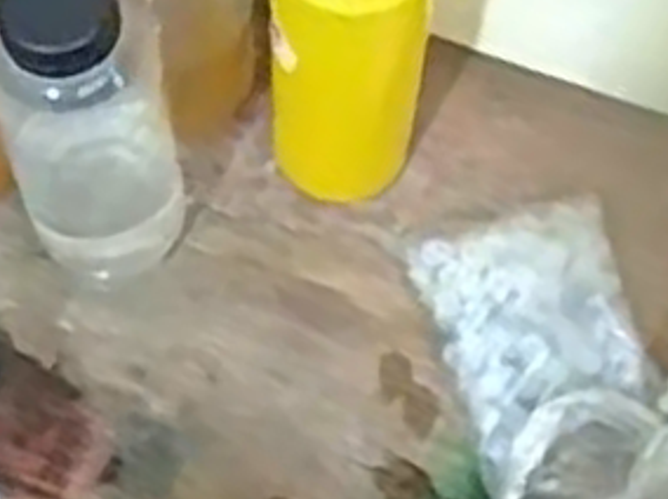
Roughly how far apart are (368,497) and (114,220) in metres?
0.154

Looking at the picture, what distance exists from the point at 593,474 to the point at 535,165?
141 mm

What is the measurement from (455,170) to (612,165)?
0.230 feet

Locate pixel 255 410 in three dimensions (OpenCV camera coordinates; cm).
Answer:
(-3.2, 6.6, 63.9)

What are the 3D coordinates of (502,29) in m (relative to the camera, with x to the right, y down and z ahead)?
(0.073, -0.096, 0.679)

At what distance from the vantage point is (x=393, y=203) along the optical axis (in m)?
0.679

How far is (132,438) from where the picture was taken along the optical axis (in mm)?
638

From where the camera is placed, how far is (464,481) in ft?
2.079

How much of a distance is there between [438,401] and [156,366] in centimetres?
11.8

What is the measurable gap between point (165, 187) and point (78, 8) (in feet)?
0.477

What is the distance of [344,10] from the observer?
0.535m

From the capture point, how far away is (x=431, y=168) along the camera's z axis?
68.5cm

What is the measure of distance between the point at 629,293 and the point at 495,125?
9.5 centimetres

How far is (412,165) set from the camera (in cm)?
68.4

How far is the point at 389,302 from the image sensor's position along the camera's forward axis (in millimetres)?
676

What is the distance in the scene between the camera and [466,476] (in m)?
0.634

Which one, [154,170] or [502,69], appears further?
[502,69]

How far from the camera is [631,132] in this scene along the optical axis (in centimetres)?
69.5

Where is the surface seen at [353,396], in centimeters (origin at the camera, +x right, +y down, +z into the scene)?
(0.8, 6.1, 64.8)
